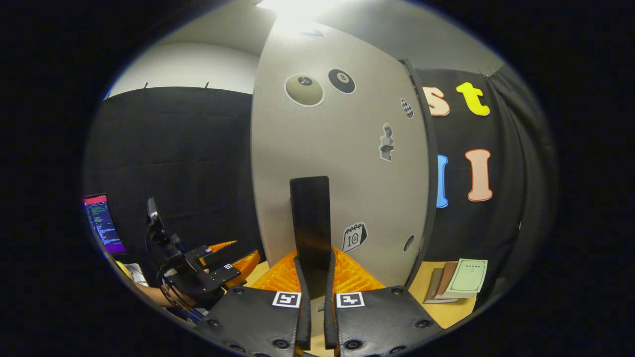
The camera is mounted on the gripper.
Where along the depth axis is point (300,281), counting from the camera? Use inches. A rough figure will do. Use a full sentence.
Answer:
Measured from the camera, point (300,281) is 4 in away.
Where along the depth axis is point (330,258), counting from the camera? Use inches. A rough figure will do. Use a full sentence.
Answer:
Measured from the camera, point (330,258) is 5 in away.
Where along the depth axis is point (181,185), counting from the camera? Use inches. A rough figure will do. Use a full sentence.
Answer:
Measured from the camera, point (181,185) is 25 in away.
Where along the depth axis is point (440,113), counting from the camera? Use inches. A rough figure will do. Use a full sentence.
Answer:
Measured from the camera, point (440,113) is 22 in away.
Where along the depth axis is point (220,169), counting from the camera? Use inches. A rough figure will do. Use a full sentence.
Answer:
Measured from the camera, point (220,169) is 31 in away.
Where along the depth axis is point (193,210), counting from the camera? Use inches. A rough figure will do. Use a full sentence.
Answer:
Measured from the camera, point (193,210) is 26 in away.
